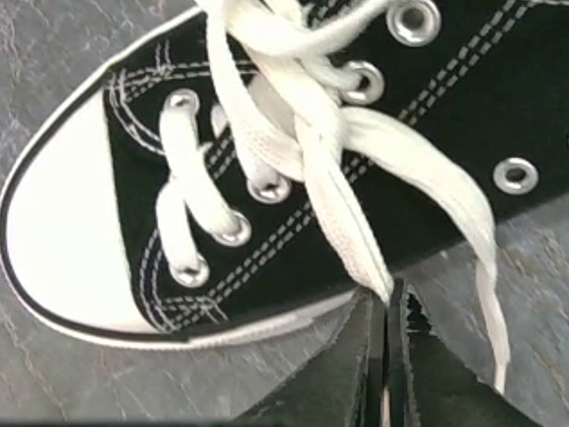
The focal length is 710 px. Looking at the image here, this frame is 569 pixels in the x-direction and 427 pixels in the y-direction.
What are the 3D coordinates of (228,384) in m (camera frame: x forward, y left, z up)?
(0.228, 0.017, -0.054)

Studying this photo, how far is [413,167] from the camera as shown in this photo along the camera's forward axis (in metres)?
0.138

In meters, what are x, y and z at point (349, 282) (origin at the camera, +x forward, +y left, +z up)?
(0.171, -0.016, -0.017)

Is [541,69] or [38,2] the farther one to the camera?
[38,2]

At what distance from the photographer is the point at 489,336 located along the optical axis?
7.09 inches

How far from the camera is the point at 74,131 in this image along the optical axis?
7.90 inches

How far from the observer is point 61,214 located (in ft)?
0.651

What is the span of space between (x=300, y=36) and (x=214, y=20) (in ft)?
0.059

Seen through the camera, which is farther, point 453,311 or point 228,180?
point 453,311

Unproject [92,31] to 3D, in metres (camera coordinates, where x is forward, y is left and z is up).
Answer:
(0.242, 0.062, 0.060)

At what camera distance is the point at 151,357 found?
242 mm

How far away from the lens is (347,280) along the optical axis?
0.171 meters

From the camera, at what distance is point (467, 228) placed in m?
0.142

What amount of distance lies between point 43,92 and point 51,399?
0.355 ft

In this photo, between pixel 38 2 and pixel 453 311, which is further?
pixel 38 2

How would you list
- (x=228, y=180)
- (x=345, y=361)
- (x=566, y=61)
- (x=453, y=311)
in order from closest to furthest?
(x=345, y=361) < (x=566, y=61) < (x=228, y=180) < (x=453, y=311)

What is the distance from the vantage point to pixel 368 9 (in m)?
0.123

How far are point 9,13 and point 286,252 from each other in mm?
152

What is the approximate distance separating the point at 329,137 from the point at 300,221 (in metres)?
0.034

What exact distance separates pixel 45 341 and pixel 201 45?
13.4cm

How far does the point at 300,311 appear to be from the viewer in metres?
0.182

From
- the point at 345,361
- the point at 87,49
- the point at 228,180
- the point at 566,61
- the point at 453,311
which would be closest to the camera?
the point at 345,361

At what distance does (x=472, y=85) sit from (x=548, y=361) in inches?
3.35
